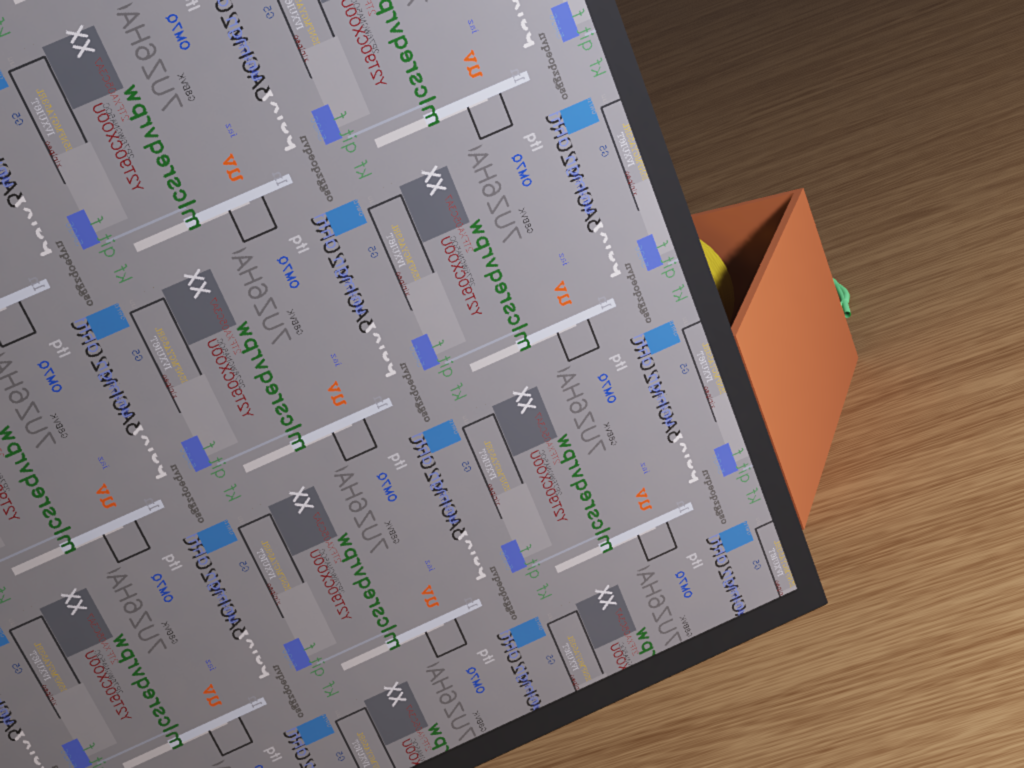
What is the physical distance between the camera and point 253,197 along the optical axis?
50.2cm

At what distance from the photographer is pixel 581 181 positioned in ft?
1.713

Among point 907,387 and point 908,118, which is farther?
point 908,118

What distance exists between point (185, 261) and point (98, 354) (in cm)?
3.9

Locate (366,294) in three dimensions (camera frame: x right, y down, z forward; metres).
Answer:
(-0.046, -0.028, 0.519)

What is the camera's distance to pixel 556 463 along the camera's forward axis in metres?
0.550

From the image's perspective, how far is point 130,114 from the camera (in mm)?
487

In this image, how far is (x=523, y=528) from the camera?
55.5cm

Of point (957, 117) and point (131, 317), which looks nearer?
point (131, 317)

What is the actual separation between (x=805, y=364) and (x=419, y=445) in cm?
46.0

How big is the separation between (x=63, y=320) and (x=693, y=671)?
0.416 m

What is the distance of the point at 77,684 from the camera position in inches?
21.22

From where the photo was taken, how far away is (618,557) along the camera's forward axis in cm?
56.6

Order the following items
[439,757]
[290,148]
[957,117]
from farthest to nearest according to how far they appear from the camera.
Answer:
[957,117] → [439,757] → [290,148]

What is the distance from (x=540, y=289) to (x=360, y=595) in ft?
0.389

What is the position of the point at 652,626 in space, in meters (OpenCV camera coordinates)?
(0.049, 0.084, 0.577)

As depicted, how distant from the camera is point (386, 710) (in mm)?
565

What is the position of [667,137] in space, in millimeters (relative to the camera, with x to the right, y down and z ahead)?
(157, -249, 1671)

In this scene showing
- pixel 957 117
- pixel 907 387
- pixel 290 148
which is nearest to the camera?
pixel 290 148

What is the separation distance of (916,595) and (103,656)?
42.1 cm

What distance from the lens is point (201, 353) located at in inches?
20.23

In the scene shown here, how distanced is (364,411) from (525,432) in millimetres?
54

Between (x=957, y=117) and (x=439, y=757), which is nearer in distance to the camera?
(x=439, y=757)
